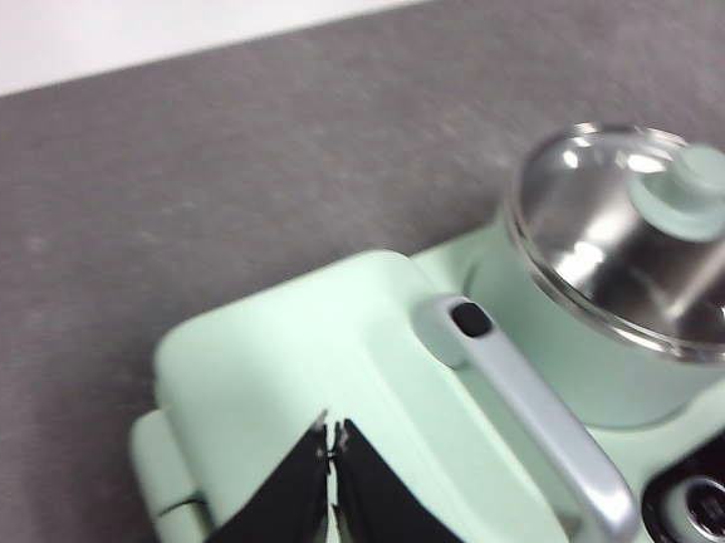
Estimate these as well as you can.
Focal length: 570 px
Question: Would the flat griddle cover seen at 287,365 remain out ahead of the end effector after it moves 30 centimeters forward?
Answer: no

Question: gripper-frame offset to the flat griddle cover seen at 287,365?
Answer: left: 2.5 centimeters, down: 6.5 centimeters and forward: 16.4 centimeters

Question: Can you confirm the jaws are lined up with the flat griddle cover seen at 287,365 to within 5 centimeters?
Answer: no

